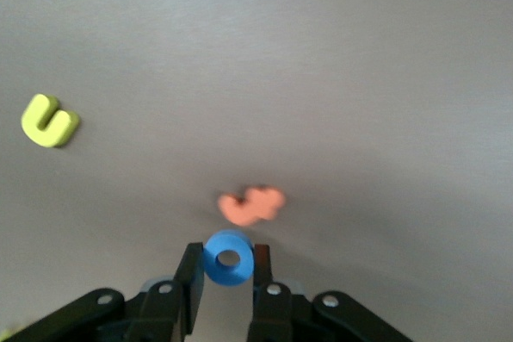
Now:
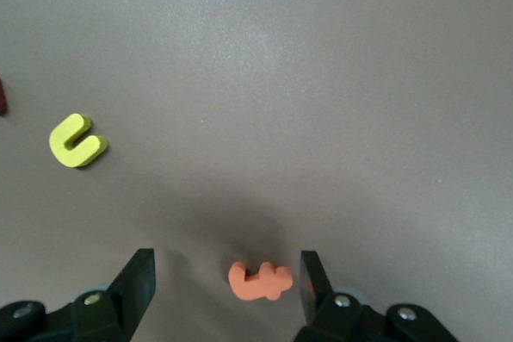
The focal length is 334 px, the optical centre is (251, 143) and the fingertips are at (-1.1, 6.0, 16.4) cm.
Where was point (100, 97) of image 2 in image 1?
[58, 75]
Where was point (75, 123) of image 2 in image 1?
[41, 104]
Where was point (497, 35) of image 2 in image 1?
out of view
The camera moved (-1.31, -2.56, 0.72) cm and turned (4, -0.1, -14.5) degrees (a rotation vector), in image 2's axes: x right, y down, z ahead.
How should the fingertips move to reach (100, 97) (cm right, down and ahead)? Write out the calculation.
Match in image 1: (58, 75)
Lens distortion: small
With the camera's turn undone = (58, 75) rotated by (-4, 0.1, 14.5) degrees = (82, 54)
Disparity in y = 54 - 97 = -43 px
Pixels from centre = 54 - 143 = -89 px
Depth = (focal length * move down - pixels from centre * move ahead) / disparity = (334 * (-2.56) - (-89) * 0.72) / (-43) = (-855.04 - (-64.08)) / (-43) = -790.96 / (-43) = 18.4 cm
Right of the camera = (x - centre x) * depth / focal length = (100 - 251) * 18.4 / 334 = -8.3 cm
Down from the camera = (y - centre y) * depth / focal length = (97 - 143) * 18.4 / 334 = -2.5 cm
Offset = (right, down, depth) - fingertips = (-8.3, -2.5, 18.4) - (-1.1, 6.0, 16.4) = (-7.2, -8.5, 2.0) cm
Between the fingers? no
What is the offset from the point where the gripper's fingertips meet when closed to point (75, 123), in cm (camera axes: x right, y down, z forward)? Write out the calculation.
Match in image 1: (41, 104)
Lens distortion: small
With the camera's turn undone = (41, 104) rotated by (-4, 0.1, 14.5) degrees = (57, 77)
Disparity in y = 77 - 123 = -46 px
Pixels from centre = 77 - 143 = -66 px
Depth = (focal length * move down - pixels from centre * move ahead) / disparity = (334 * (-2.56) - (-66) * 0.72) / (-46) = (-855.04 - (-47.52)) / (-46) = -807.52 / (-46) = 17.6 cm
Right of the camera = (x - centre x) * depth / focal length = (75 - 251) * 17.6 / 334 = -9.3 cm
Down from the camera = (y - centre y) * depth / focal length = (123 - 143) * 17.6 / 334 = -1.1 cm
Offset = (right, down, depth) - fingertips = (-9.3, -1.1, 17.6) - (-1.1, 6.0, 16.4) = (-8.2, -7.1, 1.2) cm
Between the fingers? no
